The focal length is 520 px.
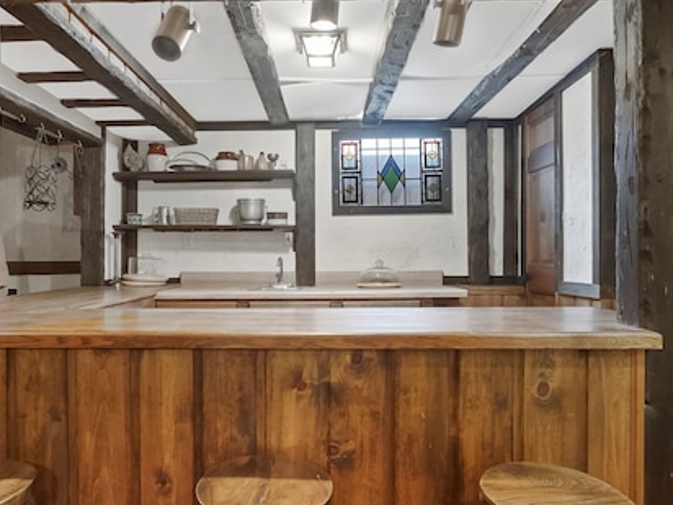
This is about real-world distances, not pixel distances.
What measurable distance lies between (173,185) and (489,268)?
9.18 feet

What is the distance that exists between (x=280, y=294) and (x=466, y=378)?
2.33 meters

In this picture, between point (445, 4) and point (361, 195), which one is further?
point (361, 195)

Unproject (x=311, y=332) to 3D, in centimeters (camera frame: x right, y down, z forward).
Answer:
(-7, 22, 143)

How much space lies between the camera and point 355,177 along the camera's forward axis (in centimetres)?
451

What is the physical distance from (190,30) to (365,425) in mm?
1611

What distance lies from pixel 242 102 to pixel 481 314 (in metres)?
2.66

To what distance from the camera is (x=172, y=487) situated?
1.43 meters

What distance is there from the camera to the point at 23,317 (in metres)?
1.74

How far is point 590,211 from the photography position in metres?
3.14

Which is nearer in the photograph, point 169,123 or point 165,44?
point 165,44

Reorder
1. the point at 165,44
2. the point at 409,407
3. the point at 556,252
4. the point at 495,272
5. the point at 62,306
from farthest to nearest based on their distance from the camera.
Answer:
the point at 495,272, the point at 556,252, the point at 62,306, the point at 165,44, the point at 409,407

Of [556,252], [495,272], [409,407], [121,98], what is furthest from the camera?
[495,272]

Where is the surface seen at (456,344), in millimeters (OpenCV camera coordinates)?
(322, 248, 1433)

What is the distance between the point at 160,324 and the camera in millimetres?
1549

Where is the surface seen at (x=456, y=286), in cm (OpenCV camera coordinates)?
(99, 28, 439)

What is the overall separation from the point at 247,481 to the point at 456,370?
2.08 ft

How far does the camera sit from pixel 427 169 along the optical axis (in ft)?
14.8

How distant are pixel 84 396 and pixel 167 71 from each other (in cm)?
230

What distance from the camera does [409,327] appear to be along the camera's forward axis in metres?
1.53

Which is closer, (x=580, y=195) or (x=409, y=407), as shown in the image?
(x=409, y=407)

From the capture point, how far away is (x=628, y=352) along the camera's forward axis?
1518mm

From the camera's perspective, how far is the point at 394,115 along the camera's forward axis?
423 cm
